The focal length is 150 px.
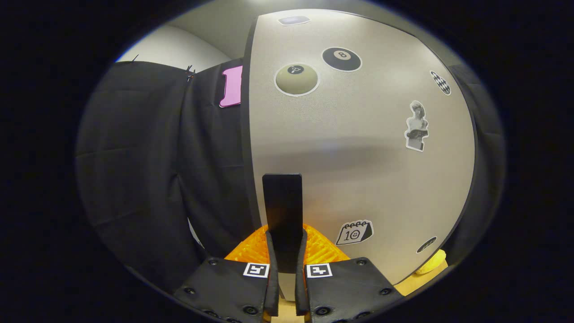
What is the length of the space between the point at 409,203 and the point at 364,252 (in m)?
0.090

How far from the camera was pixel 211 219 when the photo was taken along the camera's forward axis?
0.601 metres

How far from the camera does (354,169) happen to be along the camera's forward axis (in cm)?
12.5

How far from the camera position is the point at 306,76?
119 millimetres

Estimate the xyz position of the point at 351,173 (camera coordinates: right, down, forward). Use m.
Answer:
(0.059, 0.010, 0.126)

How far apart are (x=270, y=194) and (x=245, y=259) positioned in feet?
0.188

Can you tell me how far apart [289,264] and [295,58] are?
9.26 inches

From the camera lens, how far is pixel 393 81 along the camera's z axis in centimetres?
10.2

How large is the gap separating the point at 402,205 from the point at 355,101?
139 millimetres

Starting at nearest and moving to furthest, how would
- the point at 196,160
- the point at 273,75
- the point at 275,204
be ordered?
1. the point at 275,204
2. the point at 273,75
3. the point at 196,160

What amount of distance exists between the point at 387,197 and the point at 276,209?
0.380 feet

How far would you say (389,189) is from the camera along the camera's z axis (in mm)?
122

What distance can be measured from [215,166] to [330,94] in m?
0.577

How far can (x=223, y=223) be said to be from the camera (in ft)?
1.961

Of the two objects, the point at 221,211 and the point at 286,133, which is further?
the point at 221,211

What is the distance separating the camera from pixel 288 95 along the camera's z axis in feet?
0.411

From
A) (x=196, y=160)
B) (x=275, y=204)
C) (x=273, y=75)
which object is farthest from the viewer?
(x=196, y=160)

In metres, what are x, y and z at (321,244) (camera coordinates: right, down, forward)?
(0.025, 0.068, 0.092)

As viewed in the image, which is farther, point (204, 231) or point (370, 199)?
point (204, 231)

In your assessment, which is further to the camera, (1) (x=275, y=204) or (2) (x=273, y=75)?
(2) (x=273, y=75)

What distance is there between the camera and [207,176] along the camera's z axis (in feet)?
1.884

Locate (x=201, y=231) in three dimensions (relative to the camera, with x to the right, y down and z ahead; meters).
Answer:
(-0.479, 0.417, 0.615)

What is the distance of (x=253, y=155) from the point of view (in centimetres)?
13.9
